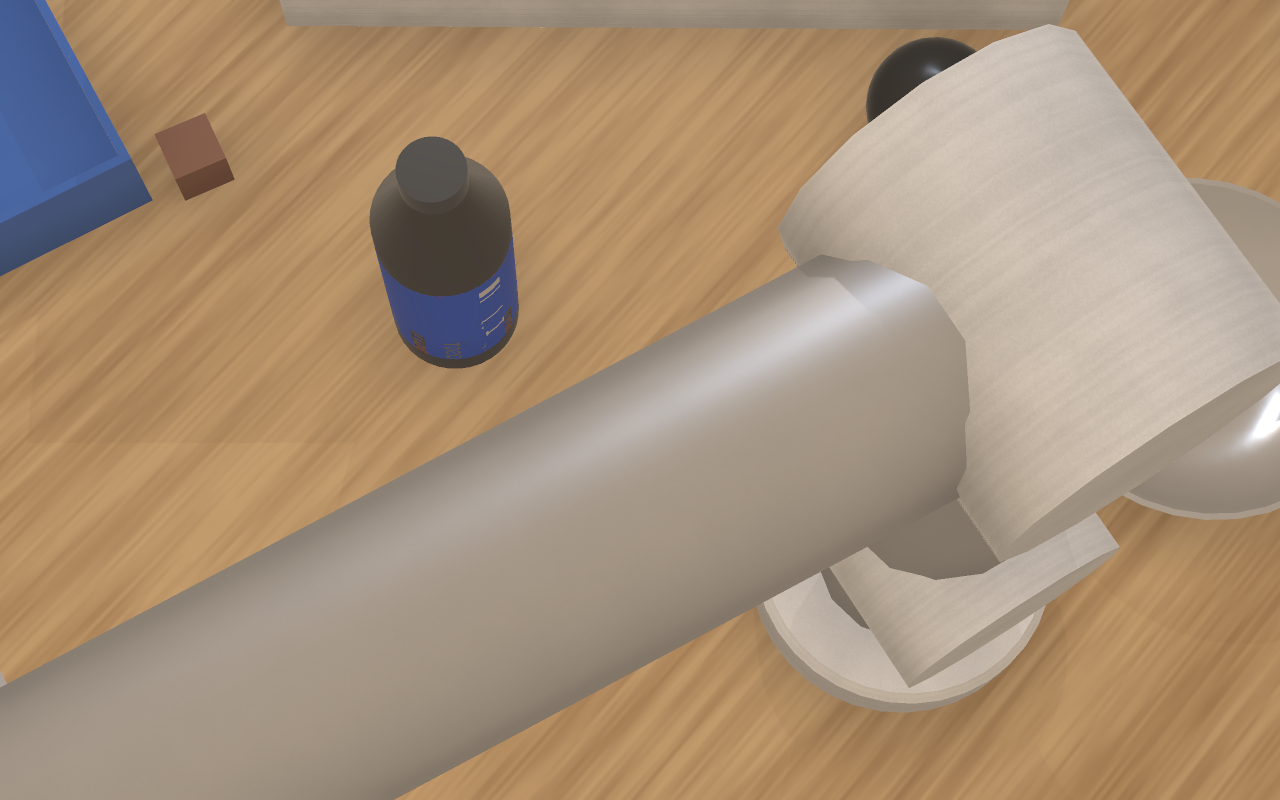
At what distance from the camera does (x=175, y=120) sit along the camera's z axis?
3.467 feet

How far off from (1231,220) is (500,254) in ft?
1.216

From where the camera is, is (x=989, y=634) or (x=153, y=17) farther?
(x=153, y=17)

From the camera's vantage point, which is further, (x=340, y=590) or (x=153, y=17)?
(x=153, y=17)

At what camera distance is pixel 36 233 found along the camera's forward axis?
101.0cm

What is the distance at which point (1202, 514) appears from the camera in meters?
0.964

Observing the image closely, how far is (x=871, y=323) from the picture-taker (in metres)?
0.566

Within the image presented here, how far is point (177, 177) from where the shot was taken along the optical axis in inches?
40.09

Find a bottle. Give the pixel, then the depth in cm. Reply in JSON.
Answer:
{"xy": [446, 254], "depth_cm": 89.5}

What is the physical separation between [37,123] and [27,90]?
19mm

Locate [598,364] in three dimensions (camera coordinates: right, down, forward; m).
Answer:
(-0.020, -0.018, 1.023)

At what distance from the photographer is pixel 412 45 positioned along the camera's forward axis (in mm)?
1072

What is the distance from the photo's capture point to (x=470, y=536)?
0.561 meters

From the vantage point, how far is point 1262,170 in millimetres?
1063

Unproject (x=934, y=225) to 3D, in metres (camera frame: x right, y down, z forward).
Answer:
(0.080, -0.047, 0.564)

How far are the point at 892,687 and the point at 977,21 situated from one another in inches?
14.04

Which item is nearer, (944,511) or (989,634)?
(944,511)

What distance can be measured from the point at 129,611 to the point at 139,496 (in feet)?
0.184
